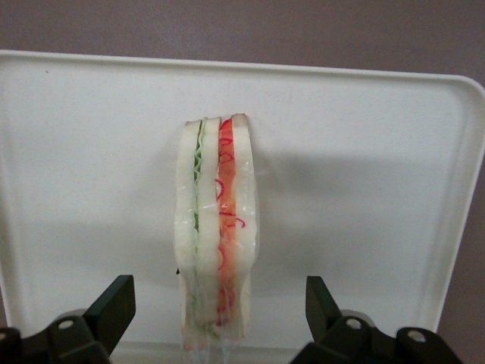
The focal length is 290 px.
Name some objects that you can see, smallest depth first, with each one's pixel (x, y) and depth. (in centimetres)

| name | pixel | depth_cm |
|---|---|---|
| wrapped sandwich | [215, 226] | 15.5 |
| white tray | [366, 180] | 23.3 |

